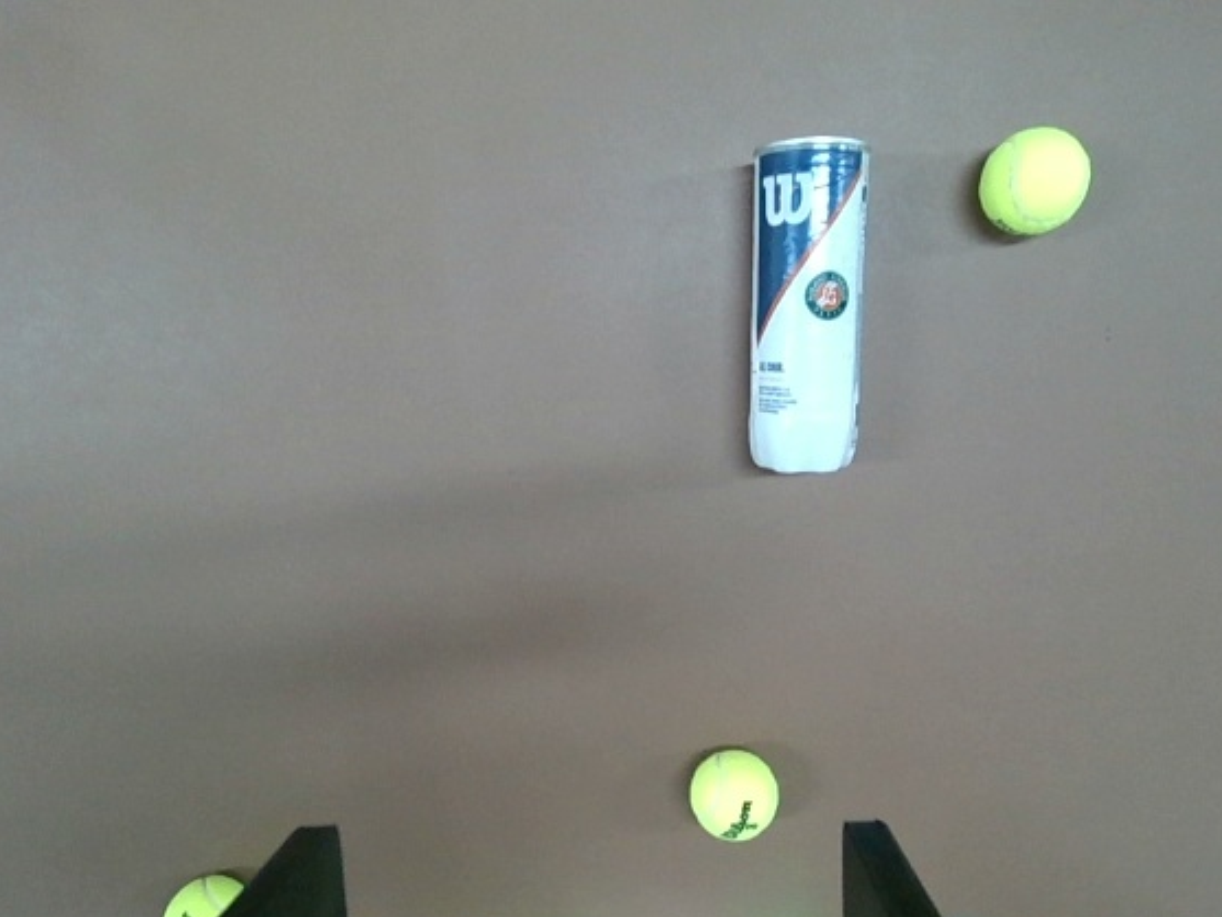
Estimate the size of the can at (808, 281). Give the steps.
Real span ≈ 20.8 cm
Edges: (804, 471), (812, 139)
Span in pixels = √((812 − 804)² + (471 − 139)²) = 332 px
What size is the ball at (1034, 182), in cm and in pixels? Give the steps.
Real span ≈ 6.4 cm
Edges: (1034, 128), (1034, 233)
Span in pixels = 233 − 128 = 105 px
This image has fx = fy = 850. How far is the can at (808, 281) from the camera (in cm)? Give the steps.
Distance = focal length × real span ÷ span in pixels = 850 × 20.8 ÷ 332 = 53.3 cm
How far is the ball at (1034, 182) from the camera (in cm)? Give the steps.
Distance = focal length × real span ÷ span in pixels = 850 × 6.4 ÷ 105 = 51.8 cm
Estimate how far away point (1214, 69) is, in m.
0.563
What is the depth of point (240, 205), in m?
0.596
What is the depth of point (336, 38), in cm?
57.0
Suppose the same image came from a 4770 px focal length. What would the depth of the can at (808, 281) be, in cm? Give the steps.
Distance = focal length × real span ÷ span in pixels = 4770 × 20.8 ÷ 332 = 298.8 cm
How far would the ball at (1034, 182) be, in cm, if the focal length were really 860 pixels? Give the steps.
Distance = focal length × real span ÷ span in pixels = 860 × 6.4 ÷ 105 = 52.4 cm
